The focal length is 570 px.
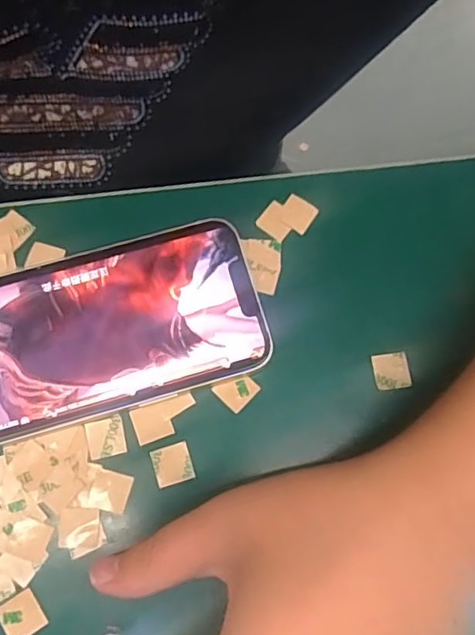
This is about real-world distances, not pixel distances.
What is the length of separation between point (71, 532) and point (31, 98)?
18.7 cm

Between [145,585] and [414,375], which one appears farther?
[414,375]

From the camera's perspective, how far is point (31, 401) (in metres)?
0.23

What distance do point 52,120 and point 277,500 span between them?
0.640 ft

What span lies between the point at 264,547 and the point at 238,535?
0.036ft

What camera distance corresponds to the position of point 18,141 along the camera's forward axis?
267 millimetres

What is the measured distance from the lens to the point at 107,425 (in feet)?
0.77

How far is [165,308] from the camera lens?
239 mm

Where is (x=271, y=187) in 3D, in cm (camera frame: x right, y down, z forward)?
(1.6, -6.1, 26.8)

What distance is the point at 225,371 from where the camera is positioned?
0.23m

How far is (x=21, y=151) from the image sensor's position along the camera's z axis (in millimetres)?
269

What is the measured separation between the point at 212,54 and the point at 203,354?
4.83 inches

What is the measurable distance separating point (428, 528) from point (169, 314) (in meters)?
0.13

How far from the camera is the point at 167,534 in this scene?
19.7 cm

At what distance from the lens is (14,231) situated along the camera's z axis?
0.843 ft

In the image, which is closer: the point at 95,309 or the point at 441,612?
the point at 441,612

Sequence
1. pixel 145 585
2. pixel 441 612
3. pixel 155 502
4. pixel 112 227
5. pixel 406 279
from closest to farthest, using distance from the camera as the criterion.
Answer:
1. pixel 441 612
2. pixel 145 585
3. pixel 155 502
4. pixel 406 279
5. pixel 112 227

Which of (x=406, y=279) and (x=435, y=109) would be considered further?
(x=435, y=109)

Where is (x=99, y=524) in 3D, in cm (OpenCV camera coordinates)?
(-5.4, 8.1, 22.1)

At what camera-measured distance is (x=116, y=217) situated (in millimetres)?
289

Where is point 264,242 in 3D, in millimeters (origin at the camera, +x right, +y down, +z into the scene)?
(13, -34, 259)

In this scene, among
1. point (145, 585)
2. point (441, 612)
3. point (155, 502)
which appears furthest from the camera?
point (155, 502)
